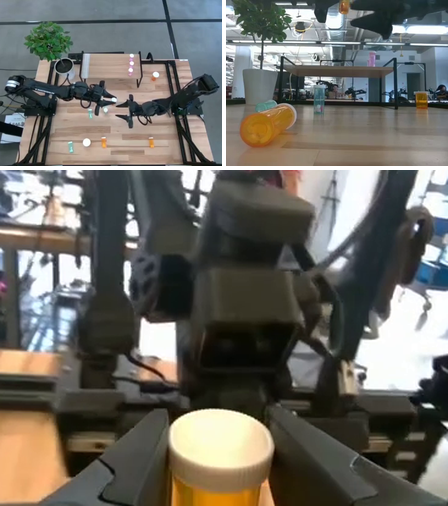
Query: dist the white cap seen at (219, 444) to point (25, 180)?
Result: Approx. 3.87 m
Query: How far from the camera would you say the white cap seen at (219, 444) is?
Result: Approx. 0.09 m
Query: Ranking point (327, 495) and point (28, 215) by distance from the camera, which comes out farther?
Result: Point (28, 215)
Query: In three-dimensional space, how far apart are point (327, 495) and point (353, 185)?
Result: Approx. 4.19 m
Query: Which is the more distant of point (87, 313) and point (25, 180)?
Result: Point (25, 180)
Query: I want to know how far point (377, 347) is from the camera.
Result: Approx. 3.08 m
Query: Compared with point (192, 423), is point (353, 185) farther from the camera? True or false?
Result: True
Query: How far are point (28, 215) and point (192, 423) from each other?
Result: Approx. 2.21 m
